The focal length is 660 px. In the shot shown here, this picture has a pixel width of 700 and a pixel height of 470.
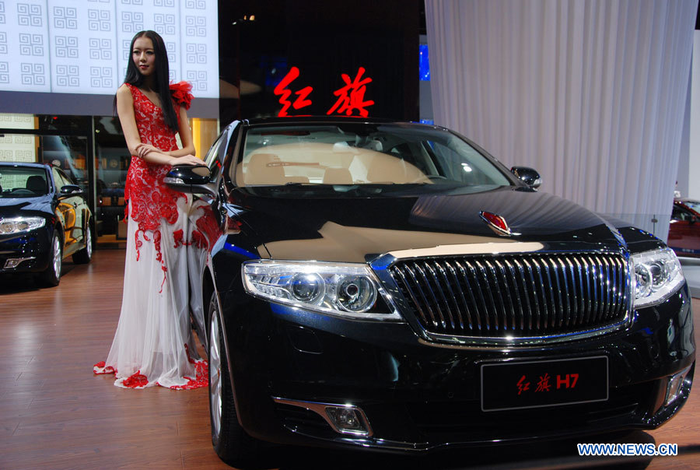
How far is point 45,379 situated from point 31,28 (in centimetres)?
688

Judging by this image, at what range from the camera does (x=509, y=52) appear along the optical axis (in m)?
5.13

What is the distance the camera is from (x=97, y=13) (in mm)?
8633

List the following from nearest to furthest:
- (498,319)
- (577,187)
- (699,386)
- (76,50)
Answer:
(498,319) → (699,386) → (577,187) → (76,50)

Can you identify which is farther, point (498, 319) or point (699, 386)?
point (699, 386)

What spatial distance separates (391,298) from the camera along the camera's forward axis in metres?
1.58

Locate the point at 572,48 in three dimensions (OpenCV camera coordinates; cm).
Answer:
(169, -142, 501)

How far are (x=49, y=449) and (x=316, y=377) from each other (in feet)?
3.97

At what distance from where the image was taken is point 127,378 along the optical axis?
3018 mm

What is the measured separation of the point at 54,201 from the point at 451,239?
548 centimetres

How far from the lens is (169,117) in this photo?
305cm

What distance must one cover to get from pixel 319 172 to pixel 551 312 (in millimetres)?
1189

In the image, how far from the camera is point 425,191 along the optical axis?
235cm

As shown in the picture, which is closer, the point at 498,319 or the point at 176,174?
the point at 498,319

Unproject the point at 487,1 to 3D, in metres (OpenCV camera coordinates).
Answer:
(1.08, -1.83, 5.15)

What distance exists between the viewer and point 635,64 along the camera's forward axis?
5051 millimetres

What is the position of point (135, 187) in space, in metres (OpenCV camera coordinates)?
(-1.00, -0.22, 3.06)

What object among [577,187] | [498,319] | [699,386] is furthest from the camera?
[577,187]

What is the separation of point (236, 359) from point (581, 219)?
3.68 ft

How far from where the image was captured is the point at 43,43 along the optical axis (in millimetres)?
8492

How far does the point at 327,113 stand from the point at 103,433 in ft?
17.5

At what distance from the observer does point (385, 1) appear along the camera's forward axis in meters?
7.35
